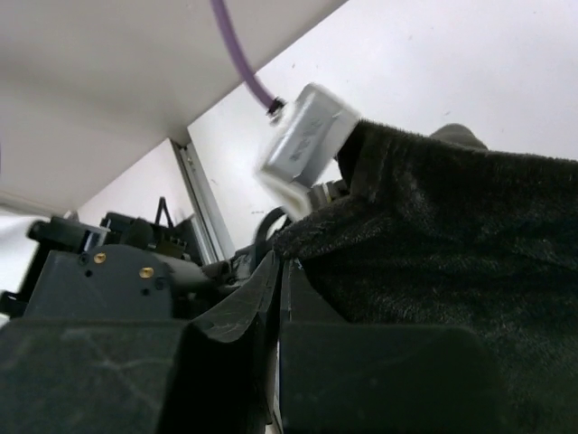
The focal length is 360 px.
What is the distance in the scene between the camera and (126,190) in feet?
2.360

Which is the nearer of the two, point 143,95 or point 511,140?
point 511,140

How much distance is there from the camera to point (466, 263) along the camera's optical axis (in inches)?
5.50

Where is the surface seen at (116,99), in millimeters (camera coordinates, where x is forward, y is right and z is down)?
(610, -301, -205)

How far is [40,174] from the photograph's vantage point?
66.6 cm

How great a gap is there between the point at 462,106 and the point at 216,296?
17.68 inches

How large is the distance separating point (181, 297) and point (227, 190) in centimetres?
48.7

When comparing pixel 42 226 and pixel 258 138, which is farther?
pixel 258 138

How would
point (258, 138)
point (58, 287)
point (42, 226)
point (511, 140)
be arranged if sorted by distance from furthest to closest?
point (258, 138) > point (511, 140) > point (42, 226) > point (58, 287)

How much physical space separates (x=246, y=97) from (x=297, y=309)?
2.075 feet

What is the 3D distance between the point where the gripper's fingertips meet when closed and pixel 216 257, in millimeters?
459

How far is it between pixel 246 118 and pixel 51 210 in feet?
1.521

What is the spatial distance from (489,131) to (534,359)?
401 millimetres

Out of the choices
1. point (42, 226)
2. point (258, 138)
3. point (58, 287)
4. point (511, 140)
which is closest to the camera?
point (58, 287)

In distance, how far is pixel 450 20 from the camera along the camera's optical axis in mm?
525

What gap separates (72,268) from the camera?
139 millimetres

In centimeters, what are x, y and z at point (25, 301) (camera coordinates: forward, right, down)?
(20.8, -15.6, 4.9)

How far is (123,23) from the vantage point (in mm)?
519

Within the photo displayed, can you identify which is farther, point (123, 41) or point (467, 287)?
point (123, 41)

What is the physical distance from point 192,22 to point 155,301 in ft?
1.835

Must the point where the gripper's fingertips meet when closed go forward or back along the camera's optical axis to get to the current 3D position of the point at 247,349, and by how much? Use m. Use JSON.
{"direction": "back", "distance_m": 0.093}

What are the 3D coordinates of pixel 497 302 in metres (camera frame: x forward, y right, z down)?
(0.136, 0.081, 0.033)

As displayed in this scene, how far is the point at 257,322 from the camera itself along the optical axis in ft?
0.253

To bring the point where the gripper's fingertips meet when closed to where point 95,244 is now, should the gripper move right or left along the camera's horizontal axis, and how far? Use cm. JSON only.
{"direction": "left", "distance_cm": 11.4}

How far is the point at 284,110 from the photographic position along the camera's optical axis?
156 mm

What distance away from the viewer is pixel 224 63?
2.104 ft

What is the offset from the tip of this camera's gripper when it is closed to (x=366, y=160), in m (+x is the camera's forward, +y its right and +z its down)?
(0.005, 0.039, -0.044)
